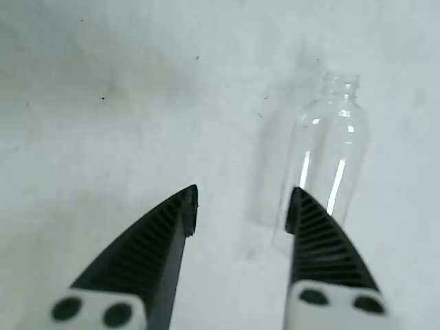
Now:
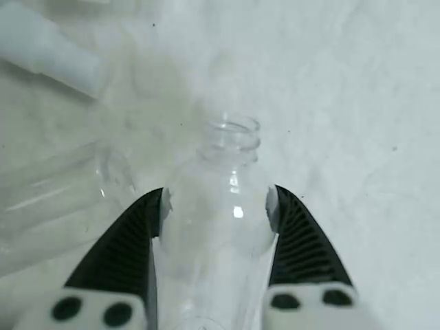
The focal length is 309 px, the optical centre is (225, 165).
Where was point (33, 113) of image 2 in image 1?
out of view
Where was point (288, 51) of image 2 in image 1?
out of view
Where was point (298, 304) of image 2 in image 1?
on the gripper
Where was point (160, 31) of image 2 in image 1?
out of view
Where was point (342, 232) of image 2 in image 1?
[149, 141]
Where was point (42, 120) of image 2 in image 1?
out of view
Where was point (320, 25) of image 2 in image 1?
out of view
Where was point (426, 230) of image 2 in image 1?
[232, 147]
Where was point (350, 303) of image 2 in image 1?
on the gripper
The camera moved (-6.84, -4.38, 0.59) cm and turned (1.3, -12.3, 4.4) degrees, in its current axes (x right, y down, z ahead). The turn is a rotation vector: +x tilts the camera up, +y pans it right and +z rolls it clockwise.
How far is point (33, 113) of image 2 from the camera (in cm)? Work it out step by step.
Same point in image 1: out of view, so can't triangulate
Estimated depth ~ 14.5 cm
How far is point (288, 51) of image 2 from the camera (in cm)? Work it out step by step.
Same point in image 1: out of view, so can't triangulate
Estimated depth ~ 14.4 cm
